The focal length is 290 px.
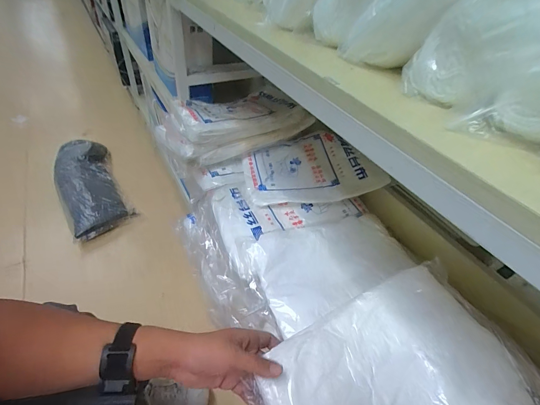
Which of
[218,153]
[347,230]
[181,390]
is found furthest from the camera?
[181,390]

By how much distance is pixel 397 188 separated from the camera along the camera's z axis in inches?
24.91

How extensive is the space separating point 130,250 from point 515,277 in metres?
1.15

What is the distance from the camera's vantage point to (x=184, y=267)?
42.43 inches

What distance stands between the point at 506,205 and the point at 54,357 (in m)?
0.45

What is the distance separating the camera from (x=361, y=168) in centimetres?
67.3

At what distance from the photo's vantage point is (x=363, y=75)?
32.3 centimetres

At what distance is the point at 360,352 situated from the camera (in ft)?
1.33

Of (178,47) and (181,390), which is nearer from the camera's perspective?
(181,390)

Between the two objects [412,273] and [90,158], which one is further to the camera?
[90,158]

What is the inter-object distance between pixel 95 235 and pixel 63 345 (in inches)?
35.19

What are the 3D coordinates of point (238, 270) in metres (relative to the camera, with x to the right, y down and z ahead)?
(-0.058, 0.127, 0.546)

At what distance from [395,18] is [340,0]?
8.5 cm

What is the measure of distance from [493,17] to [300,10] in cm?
23.3

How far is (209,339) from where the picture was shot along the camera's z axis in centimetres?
36.8

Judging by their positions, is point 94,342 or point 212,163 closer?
point 94,342

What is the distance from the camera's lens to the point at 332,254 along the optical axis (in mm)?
573

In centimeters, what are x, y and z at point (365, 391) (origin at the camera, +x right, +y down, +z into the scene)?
(12.1, 24.0, 37.3)

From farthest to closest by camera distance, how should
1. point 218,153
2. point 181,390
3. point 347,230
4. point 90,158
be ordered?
point 90,158
point 181,390
point 218,153
point 347,230

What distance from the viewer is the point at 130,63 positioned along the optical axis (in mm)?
1711

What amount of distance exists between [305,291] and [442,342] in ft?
0.69

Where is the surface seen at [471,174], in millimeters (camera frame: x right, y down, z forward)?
(138, -19, 201)

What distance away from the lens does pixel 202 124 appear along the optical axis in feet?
2.17
